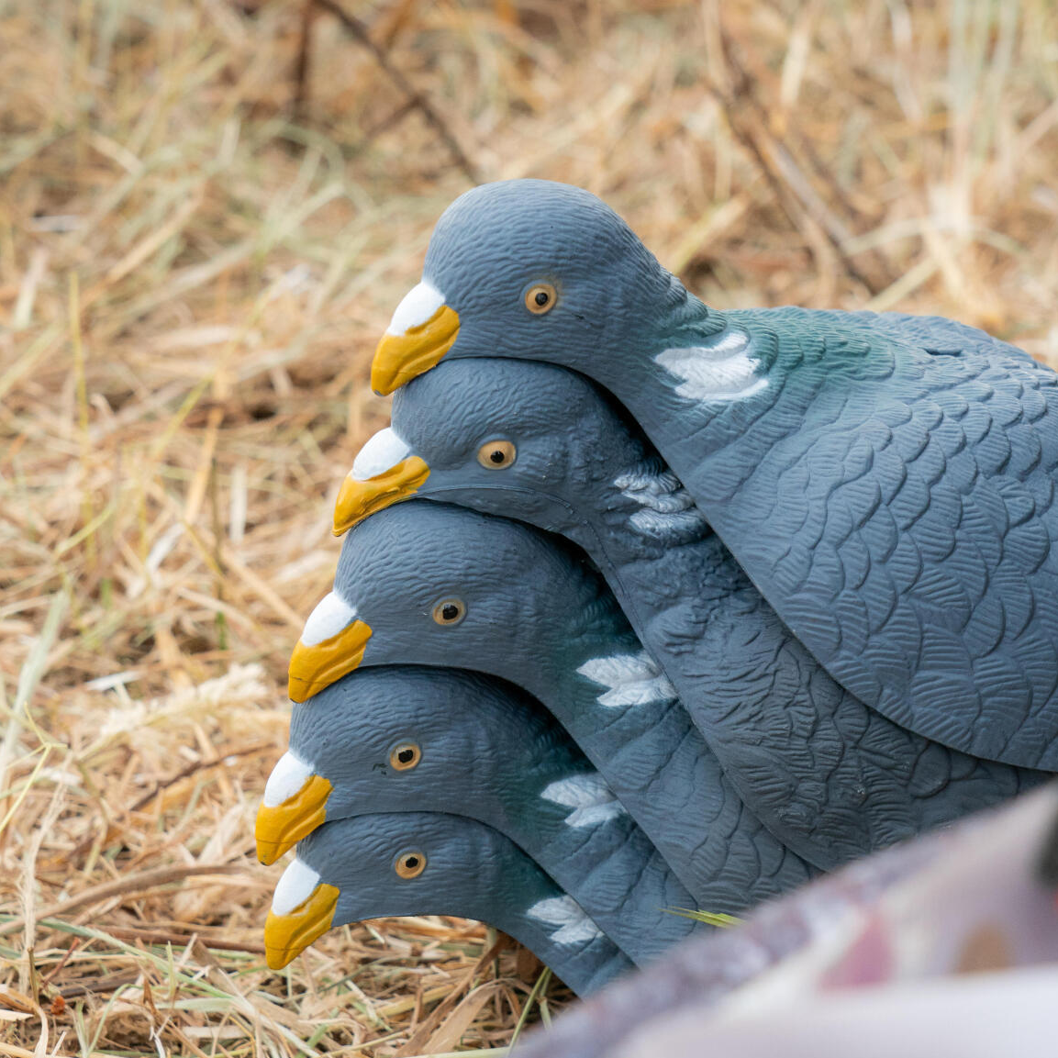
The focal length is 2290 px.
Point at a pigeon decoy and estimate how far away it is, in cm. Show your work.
Position in the image: (673, 603)
Edges: (415, 381), (938, 825)
Apparent size = √((938 − 415)² + (825 − 381)²) = 686 px
Physical size ≈ 20.8 cm
Depth = focal length × physical size ÷ apparent size = 2290 × 20.8 ÷ 686 = 69.4 cm
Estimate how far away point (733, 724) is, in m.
0.691
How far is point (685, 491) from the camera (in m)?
0.709
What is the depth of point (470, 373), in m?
0.681
